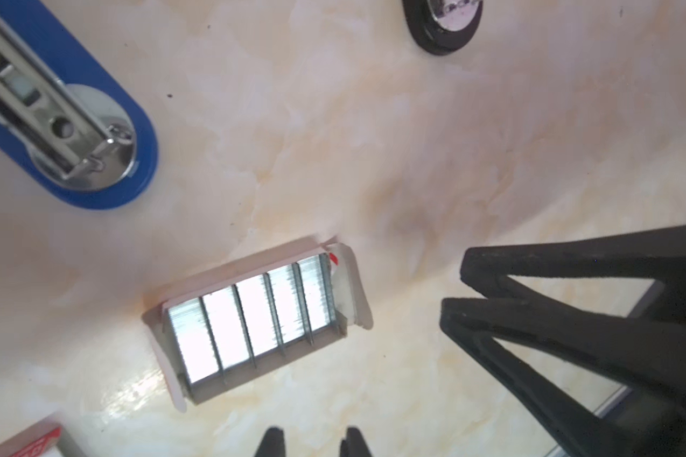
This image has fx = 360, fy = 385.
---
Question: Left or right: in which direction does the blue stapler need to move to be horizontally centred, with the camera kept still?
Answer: right

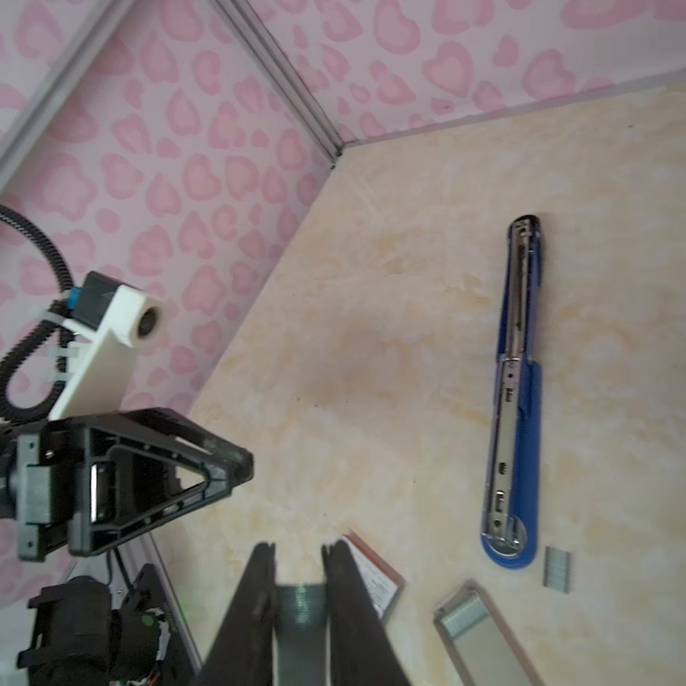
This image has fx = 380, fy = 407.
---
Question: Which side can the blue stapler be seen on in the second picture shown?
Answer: right

